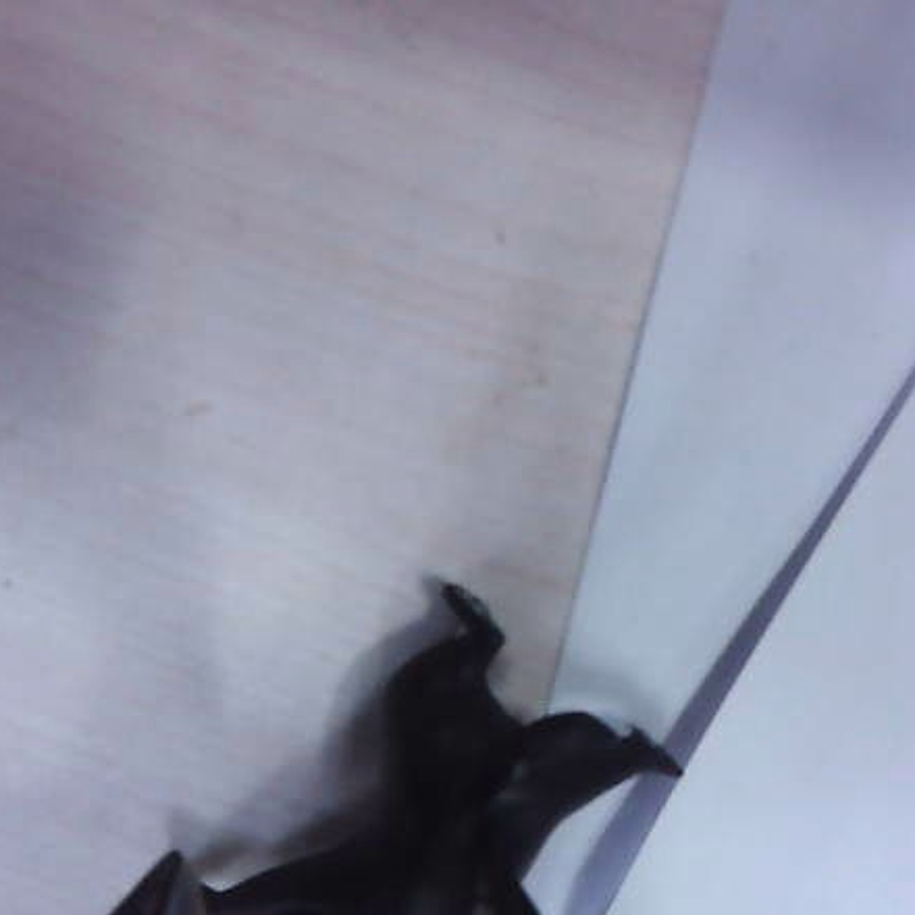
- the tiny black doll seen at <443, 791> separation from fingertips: 17 mm.
